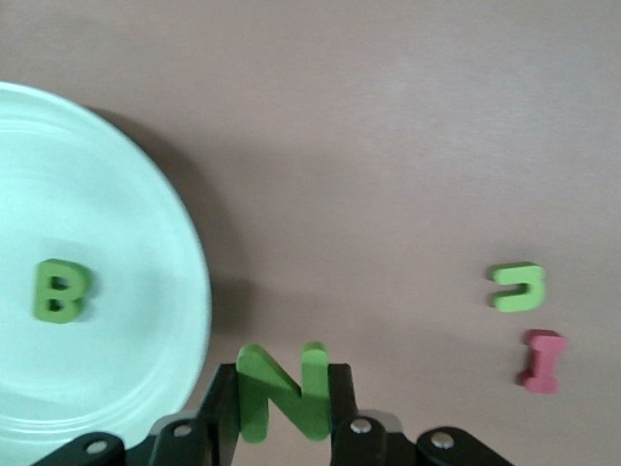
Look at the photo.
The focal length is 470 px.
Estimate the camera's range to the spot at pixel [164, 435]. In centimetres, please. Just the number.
11.7
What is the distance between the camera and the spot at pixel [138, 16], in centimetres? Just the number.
21.9
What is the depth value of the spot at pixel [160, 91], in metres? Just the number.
0.226
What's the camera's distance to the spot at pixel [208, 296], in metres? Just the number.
0.217
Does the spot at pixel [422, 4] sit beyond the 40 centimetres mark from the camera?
no
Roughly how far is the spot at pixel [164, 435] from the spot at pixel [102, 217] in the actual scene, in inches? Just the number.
5.8
